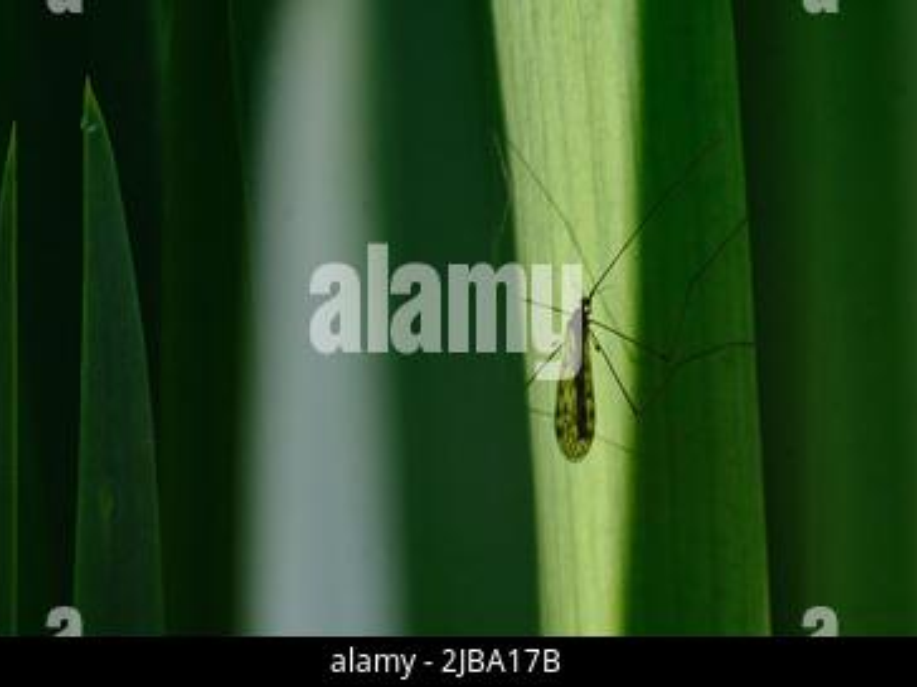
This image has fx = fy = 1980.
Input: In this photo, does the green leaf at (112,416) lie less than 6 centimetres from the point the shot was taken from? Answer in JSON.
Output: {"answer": false}
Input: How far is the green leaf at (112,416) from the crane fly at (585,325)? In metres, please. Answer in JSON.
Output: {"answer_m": 0.037}
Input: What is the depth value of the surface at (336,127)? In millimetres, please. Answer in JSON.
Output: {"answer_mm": 154}
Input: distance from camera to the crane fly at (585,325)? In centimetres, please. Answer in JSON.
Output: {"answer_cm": 15.2}
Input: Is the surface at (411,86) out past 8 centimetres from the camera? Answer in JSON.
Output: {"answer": true}
